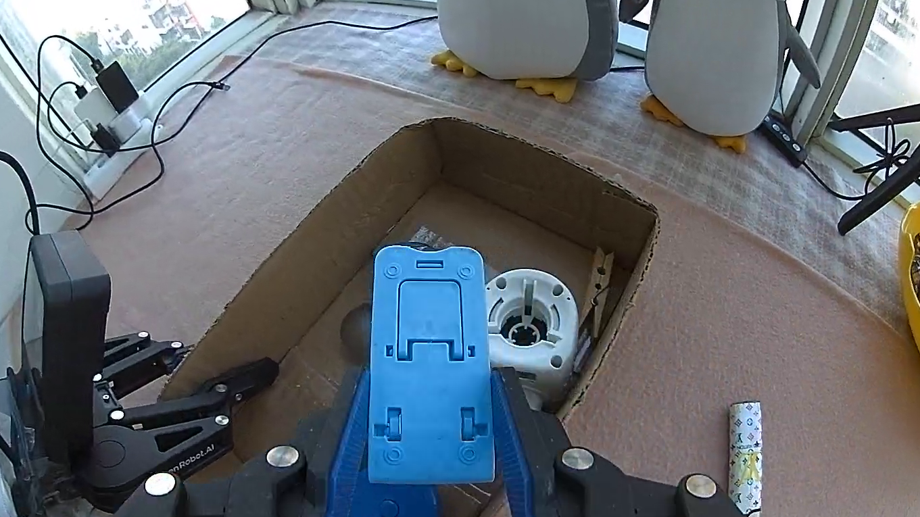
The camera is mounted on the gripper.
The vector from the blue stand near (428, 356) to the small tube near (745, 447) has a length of 8 inches.
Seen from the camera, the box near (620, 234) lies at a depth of 9 inches.
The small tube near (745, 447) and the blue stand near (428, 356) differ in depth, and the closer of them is the blue stand.
